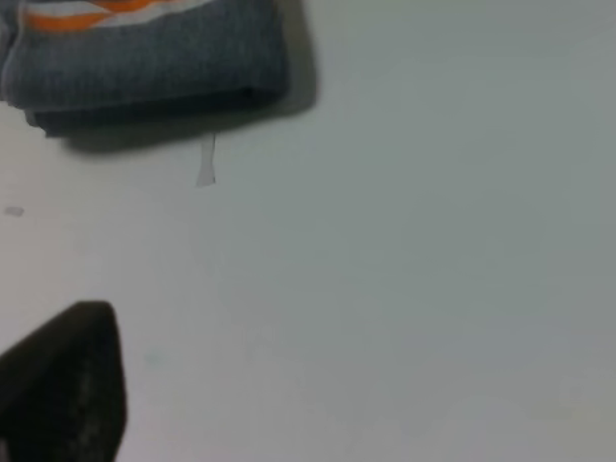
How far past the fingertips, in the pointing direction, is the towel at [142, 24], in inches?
roughly 15.5 in

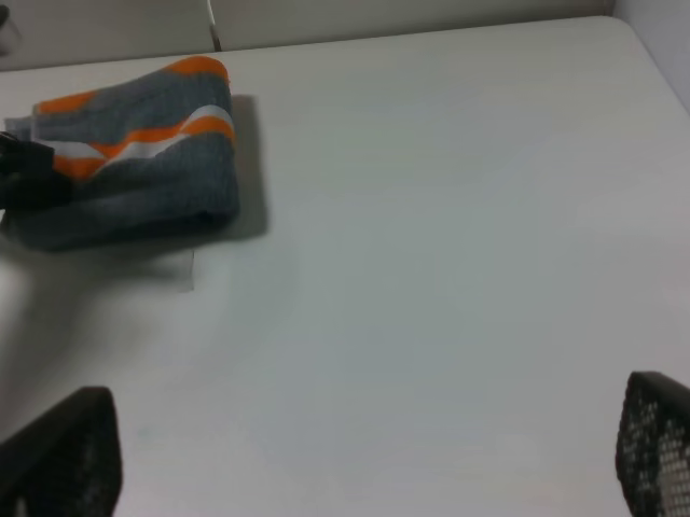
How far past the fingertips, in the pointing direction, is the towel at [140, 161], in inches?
roughly 15.5 in

